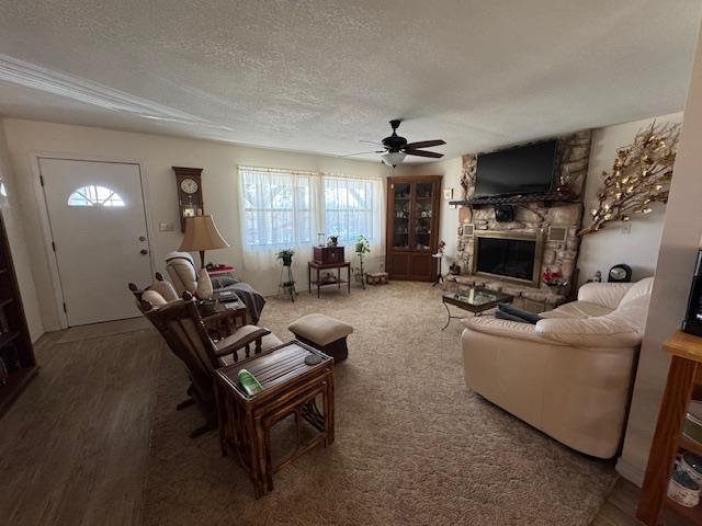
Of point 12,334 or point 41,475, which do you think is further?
point 12,334

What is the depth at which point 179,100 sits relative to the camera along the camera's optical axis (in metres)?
2.60

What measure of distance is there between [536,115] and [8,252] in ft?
16.8

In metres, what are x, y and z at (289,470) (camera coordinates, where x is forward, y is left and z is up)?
(1.60, 0.34, -1.16)

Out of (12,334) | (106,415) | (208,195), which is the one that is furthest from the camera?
(208,195)

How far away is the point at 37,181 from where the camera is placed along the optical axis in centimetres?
321

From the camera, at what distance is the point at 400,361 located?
2.76 m

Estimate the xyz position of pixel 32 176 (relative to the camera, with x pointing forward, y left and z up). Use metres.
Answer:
(3.19, 3.54, 0.96)

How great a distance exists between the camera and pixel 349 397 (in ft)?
7.29

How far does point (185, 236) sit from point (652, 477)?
357cm

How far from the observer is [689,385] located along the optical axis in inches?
45.7

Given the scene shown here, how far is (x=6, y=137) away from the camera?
3051 mm

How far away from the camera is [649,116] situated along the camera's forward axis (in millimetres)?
3139

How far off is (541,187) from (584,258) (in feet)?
3.64

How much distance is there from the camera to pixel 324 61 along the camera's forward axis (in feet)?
6.46

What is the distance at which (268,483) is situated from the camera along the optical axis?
1460 mm

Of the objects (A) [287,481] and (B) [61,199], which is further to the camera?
(B) [61,199]

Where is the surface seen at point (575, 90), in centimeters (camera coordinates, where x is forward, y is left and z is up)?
(243, -190, 146)

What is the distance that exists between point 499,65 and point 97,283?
4825 mm

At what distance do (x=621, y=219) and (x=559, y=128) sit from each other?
1322 mm

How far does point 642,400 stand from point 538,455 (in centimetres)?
62

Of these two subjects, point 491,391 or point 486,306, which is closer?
point 491,391

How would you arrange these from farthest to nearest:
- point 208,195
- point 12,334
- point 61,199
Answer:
point 208,195 > point 61,199 > point 12,334
